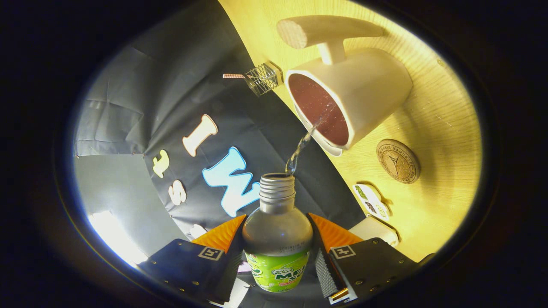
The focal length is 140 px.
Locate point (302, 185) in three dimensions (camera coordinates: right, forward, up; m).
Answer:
(0.106, 0.606, -0.130)

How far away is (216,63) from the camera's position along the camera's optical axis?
537 mm

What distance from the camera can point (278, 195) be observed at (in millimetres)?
99

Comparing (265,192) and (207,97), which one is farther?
(207,97)

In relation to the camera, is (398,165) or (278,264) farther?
(398,165)

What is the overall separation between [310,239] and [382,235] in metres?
0.364

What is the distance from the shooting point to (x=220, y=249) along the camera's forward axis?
7.0cm

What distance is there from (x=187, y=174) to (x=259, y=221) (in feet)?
2.807

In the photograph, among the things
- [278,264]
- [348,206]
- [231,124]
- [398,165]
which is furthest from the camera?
[231,124]

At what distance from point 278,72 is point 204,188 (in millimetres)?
750

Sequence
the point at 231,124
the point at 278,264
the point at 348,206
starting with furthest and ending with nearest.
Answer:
the point at 231,124
the point at 348,206
the point at 278,264

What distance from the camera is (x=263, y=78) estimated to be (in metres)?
0.323

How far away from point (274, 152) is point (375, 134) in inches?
18.75

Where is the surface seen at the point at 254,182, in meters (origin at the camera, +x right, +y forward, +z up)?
(-0.108, 0.644, -0.123)

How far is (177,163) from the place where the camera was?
769 mm

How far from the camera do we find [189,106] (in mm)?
725

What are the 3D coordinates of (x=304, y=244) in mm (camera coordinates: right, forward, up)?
(21, 91, -77)

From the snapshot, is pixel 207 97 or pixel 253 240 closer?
pixel 253 240

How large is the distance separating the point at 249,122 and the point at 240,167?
252 mm

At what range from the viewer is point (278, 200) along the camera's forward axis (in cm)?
9.9

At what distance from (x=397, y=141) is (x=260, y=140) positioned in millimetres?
559

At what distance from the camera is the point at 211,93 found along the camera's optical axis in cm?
69.6

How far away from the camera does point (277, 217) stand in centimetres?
9.8
